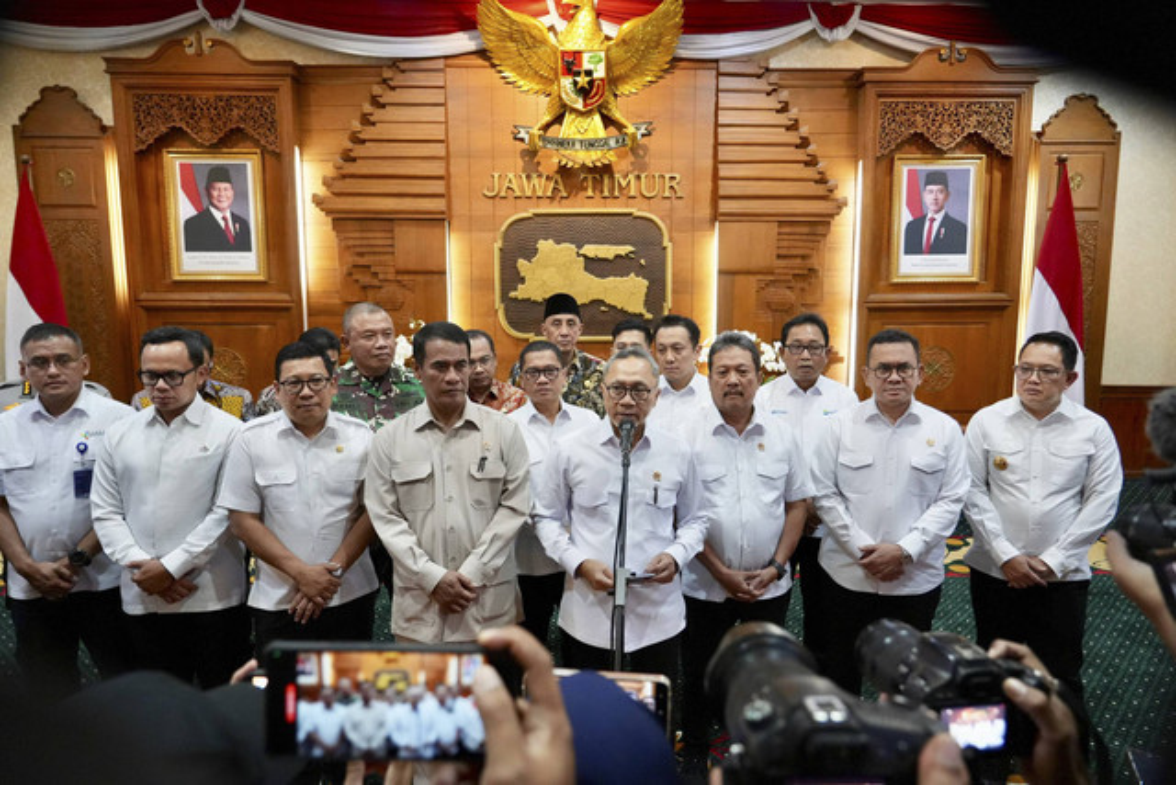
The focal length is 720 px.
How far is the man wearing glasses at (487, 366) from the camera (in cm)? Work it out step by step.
Edges: (467, 331), (512, 411)
Real span across the line of sight ≈ 43.3 cm
Span in the image = √((512 - 467)² + (411 - 331)²) = 92 px
Depth = focal length × real span / span in the image = 720 × 43.3 / 92 = 338.9 cm
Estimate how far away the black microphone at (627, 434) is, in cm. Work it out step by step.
Edges: (627, 418), (627, 450)
Real span across the line of sight ≈ 8.7 cm
Span in the image = 450 - 418 = 32 px
Depth = focal length × real span / span in the image = 720 × 8.7 / 32 = 195.7 cm
